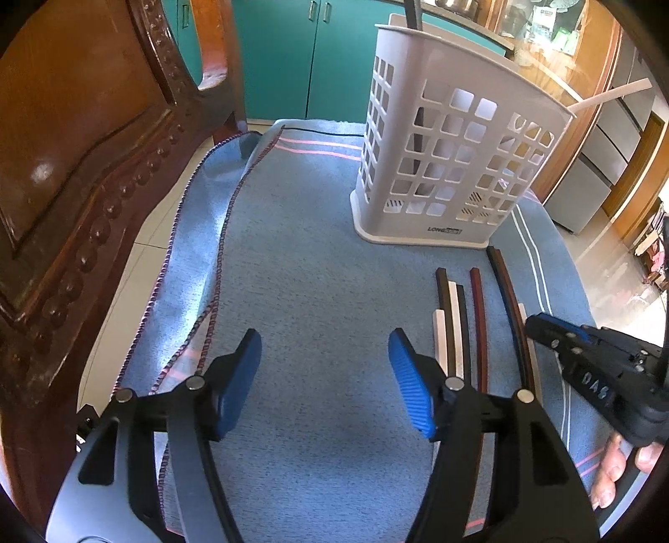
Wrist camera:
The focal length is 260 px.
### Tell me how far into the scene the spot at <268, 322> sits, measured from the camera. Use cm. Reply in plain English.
The camera is 14.6 centimetres from the spot at <268, 322>.

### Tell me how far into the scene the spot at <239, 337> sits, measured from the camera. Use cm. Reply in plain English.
The camera is 13.5 centimetres from the spot at <239, 337>.

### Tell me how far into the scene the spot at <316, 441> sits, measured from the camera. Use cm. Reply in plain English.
The camera is 11.3 centimetres from the spot at <316, 441>.

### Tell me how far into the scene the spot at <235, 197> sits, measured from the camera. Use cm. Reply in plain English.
The camera is 18.3 centimetres from the spot at <235, 197>.

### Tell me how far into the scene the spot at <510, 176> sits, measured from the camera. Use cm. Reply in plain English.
The camera is 14.3 centimetres from the spot at <510, 176>.

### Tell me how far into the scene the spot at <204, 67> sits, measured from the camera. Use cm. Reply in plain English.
The camera is 16.8 centimetres from the spot at <204, 67>.

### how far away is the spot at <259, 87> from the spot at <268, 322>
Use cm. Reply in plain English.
Just about 125.5 centimetres.

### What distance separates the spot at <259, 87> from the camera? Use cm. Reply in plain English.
97.4 centimetres or so.

